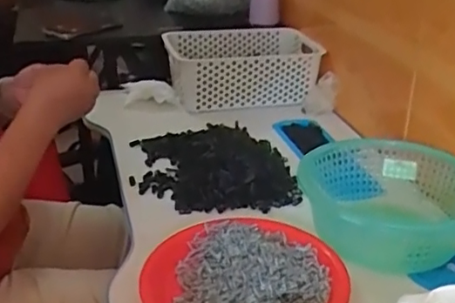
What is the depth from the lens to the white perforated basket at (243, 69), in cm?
117.1
